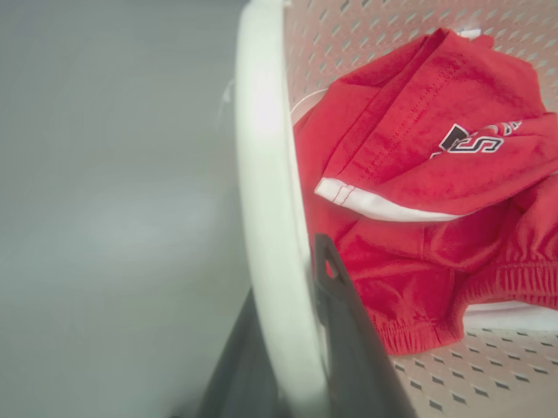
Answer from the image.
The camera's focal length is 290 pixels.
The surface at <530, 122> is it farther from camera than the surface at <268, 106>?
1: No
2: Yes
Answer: 2: Yes
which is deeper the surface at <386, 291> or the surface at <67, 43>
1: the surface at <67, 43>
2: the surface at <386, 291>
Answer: 1: the surface at <67, 43>
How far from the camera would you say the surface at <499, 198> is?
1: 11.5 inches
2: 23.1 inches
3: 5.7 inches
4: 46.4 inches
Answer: 3: 5.7 inches
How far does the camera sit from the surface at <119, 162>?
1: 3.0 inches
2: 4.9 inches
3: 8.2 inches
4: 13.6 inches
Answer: 3: 8.2 inches
